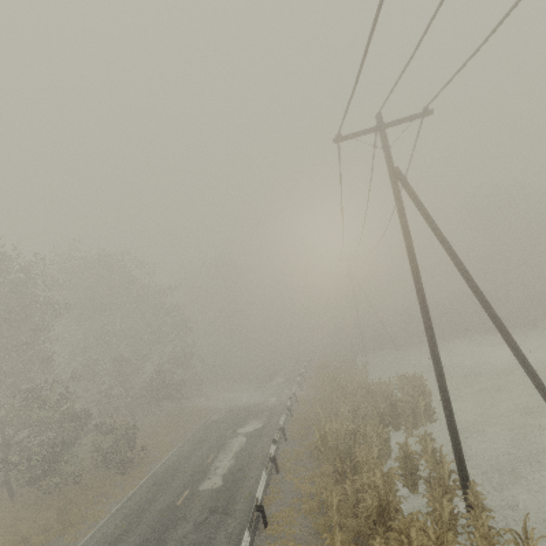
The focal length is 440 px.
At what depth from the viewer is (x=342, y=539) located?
40.1 feet

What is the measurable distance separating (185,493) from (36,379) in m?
15.8

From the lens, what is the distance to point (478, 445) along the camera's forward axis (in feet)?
61.1

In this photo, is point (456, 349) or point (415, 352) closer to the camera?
point (456, 349)

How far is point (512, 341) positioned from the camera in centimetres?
1288

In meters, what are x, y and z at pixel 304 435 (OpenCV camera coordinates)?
(1.73, 9.31, 24.02)

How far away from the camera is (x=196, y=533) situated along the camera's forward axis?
14.8 metres

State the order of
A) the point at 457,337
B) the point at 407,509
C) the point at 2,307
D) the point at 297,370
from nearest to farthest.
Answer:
1. the point at 407,509
2. the point at 2,307
3. the point at 457,337
4. the point at 297,370

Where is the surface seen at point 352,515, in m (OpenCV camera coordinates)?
(2.55, 7.90, 13.60)

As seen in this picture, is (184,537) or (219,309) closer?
(184,537)

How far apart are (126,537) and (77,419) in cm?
1067

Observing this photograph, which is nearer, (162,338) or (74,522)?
(74,522)

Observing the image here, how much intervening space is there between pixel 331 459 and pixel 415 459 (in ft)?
16.8

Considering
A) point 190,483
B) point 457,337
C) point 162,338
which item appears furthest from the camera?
point 457,337

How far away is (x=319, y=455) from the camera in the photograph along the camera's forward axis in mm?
18604

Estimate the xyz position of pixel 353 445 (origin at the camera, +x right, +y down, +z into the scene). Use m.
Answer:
(3.46, 7.55, 18.46)

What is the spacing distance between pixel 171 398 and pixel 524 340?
1282 inches
